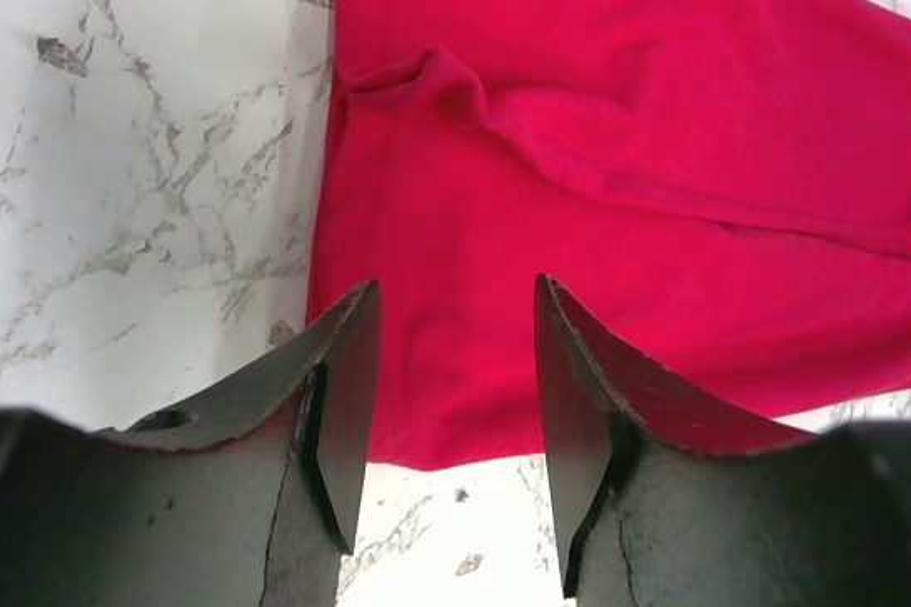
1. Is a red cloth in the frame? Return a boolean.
true
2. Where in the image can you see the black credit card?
I'd need a view that shows the black credit card, and this one doesn't.
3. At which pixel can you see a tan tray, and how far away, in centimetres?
I can't answer that: there isn't a tan tray in the photo.
